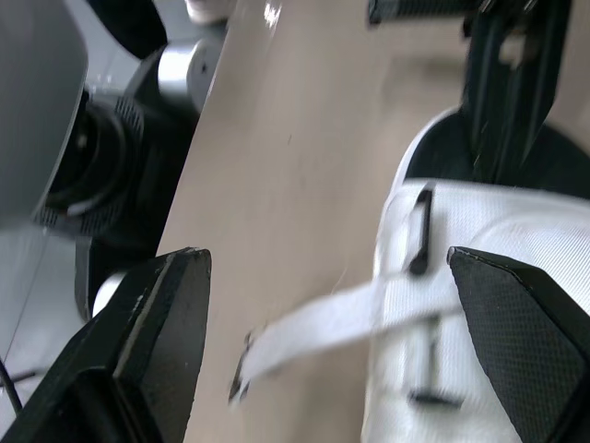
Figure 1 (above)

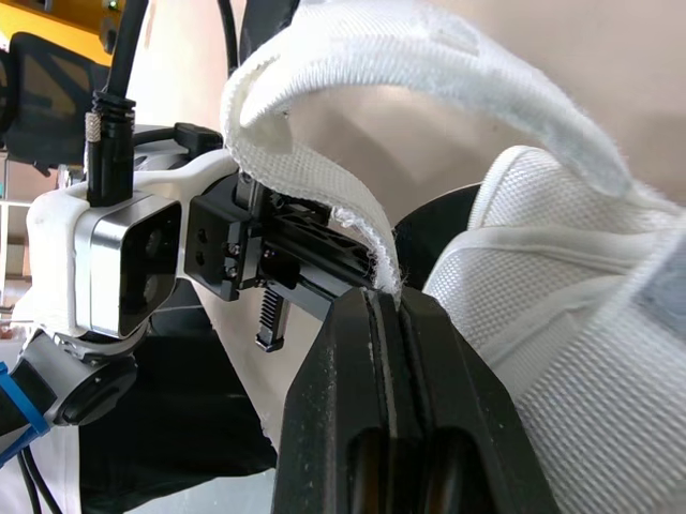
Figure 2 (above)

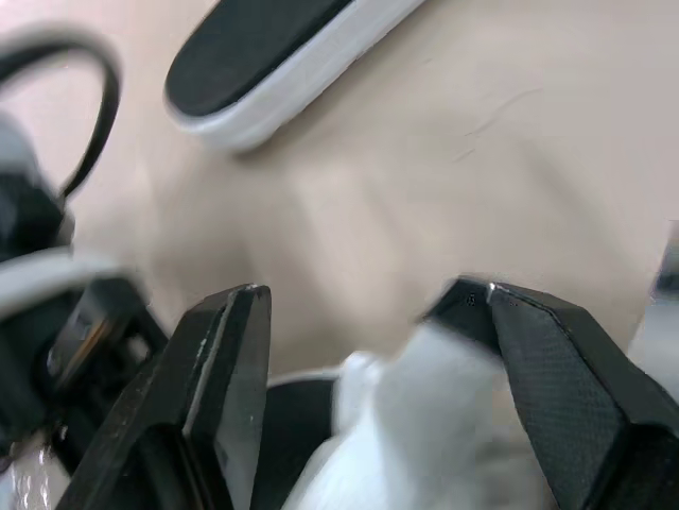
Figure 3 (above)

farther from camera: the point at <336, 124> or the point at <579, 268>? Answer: point at <336, 124>
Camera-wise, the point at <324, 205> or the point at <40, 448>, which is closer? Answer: point at <40, 448>
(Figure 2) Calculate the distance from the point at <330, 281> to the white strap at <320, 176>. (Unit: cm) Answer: 8
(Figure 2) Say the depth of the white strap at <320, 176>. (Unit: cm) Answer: 9
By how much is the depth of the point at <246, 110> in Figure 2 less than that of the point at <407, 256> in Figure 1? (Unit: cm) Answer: 5
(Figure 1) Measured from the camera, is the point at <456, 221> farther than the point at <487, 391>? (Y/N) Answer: Y
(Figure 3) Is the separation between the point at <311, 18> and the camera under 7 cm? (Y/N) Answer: N
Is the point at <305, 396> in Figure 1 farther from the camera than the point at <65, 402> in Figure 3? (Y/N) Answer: Y
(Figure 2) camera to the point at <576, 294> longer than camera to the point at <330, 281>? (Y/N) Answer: N
